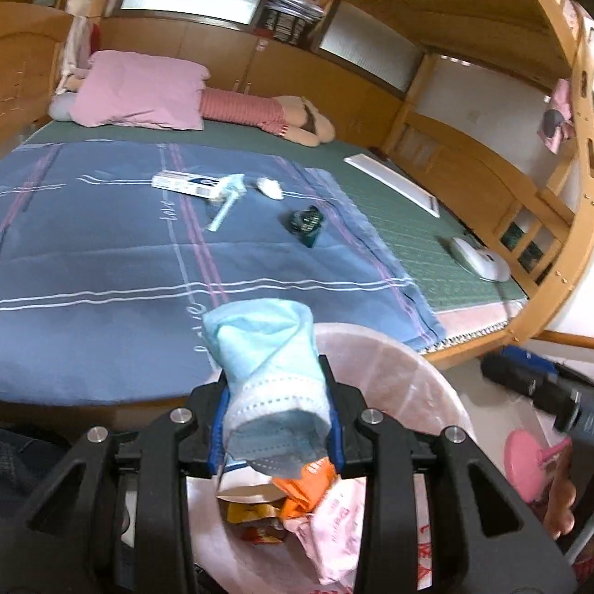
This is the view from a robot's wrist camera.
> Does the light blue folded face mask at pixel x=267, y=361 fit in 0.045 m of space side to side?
yes
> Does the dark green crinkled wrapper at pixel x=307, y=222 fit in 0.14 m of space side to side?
yes
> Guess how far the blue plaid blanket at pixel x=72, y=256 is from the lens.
Somewhere near 30.8 cm.
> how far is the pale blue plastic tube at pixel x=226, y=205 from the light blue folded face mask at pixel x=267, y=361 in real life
About 41.5 cm.
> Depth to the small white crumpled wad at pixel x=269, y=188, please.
I'd estimate 57.5 cm.
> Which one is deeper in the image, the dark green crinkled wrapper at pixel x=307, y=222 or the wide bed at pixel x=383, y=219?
Farther: the wide bed
